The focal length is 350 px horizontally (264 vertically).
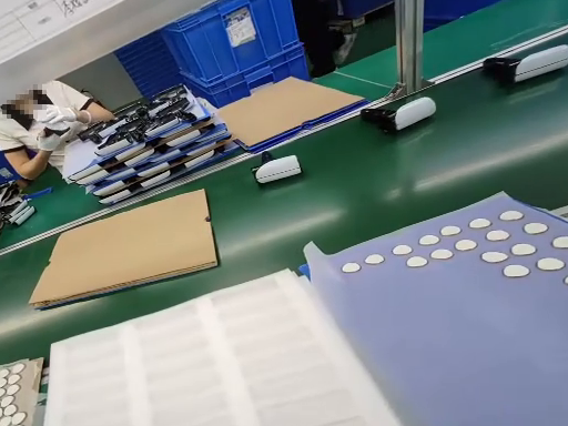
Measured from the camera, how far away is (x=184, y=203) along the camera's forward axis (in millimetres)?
873

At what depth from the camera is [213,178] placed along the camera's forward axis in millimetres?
1063

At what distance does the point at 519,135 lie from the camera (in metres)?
1.110

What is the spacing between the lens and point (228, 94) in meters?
1.460

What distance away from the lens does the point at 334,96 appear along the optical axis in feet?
6.620

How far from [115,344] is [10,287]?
1.183m

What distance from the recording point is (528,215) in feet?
2.239

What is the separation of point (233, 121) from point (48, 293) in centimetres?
173.3

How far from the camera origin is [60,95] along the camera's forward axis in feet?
3.995

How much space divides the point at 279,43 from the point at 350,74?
31.3cm

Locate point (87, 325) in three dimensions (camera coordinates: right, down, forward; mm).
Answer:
(-812, 621, 1249)

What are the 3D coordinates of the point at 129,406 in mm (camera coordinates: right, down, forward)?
(-220, 378, 432)

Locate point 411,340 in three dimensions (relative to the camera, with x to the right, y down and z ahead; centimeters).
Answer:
(15.9, 22.1, 48.8)

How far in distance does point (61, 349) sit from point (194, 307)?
28.7cm

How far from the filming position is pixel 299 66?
1.559 m

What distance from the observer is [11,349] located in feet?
4.025
